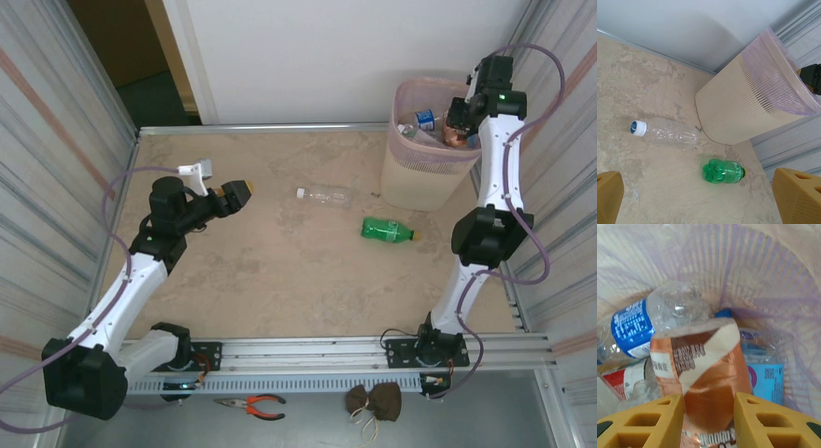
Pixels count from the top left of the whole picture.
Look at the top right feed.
Question: what depth is point (814, 184) at
(A) 74 mm
(B) 36 mm
Answer: (A) 74 mm

Question: what depth is point (767, 21) at
(A) 2475 mm
(B) 801 mm
(C) 1408 mm
Answer: (B) 801 mm

Question: what depth is point (691, 111) at
(A) 335 mm
(B) 582 mm
(C) 1009 mm
(D) 193 mm
Answer: (B) 582 mm

Question: what depth is the bin seen at (743, 112) at
(A) 2930 mm
(B) 1606 mm
(C) 482 mm
(D) 880 mm
Answer: (C) 482 mm

Question: what depth is point (600, 88) at
(A) 372 mm
(B) 594 mm
Answer: (A) 372 mm

Question: what depth is point (764, 213) at
(A) 605 mm
(B) 402 mm
Answer: (A) 605 mm

Question: distance from the bin seen at (743, 112) to point (709, 67)?
(A) 1350 mm
(B) 839 mm
(C) 521 mm
(D) 2173 mm
Answer: (C) 521 mm

Question: Ranking point (758, 212) and point (709, 67) by distance from the camera, which comes out farther?
(A) point (709, 67)
(B) point (758, 212)
Answer: (A) point (709, 67)

